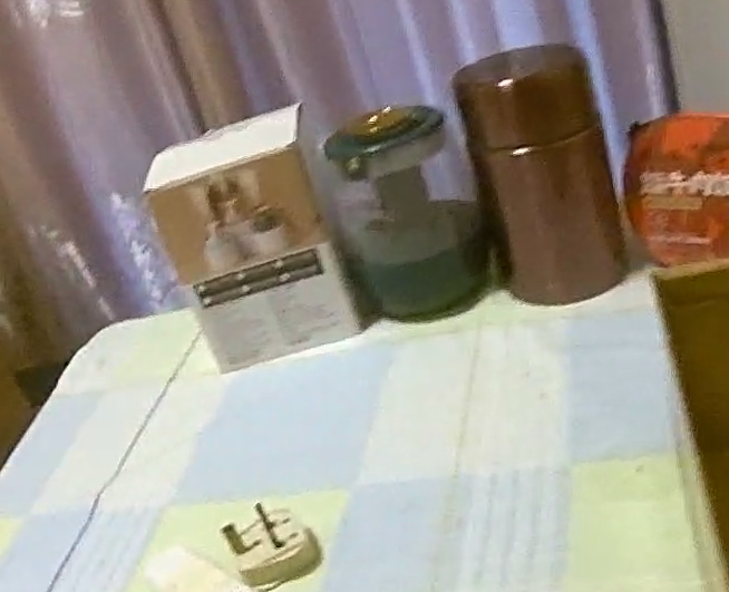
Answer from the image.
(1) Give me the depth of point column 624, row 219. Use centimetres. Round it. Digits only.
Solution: 73
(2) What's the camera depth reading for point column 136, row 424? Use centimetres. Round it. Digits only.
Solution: 72
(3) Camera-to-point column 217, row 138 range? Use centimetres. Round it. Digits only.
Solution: 73
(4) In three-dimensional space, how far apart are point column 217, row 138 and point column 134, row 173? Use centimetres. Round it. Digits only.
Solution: 110
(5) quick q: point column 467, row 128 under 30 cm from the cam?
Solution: no
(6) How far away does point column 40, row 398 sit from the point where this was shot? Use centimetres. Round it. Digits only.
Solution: 190
